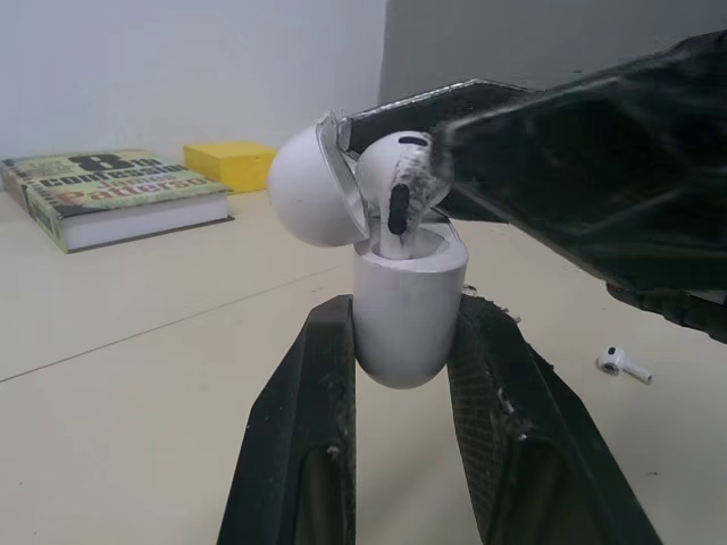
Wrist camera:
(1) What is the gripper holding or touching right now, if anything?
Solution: A white earbud case and an earbud
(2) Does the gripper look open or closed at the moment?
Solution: It's closed around something, with its fingers held apart by what's between them.
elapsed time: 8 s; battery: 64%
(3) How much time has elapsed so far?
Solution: 8 seconds
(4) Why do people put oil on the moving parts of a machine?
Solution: Oil reduces friction, so the parts move smoothly and wear out more slowly.
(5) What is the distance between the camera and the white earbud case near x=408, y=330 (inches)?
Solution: 3.0 in
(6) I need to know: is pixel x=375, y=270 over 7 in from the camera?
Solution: no
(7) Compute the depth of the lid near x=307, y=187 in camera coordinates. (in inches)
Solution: 2.6 in
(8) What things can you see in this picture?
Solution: There's a white earbud case, white earbuds, a thick book, a yellow box and dark gripper fingers on a pale tabletop.
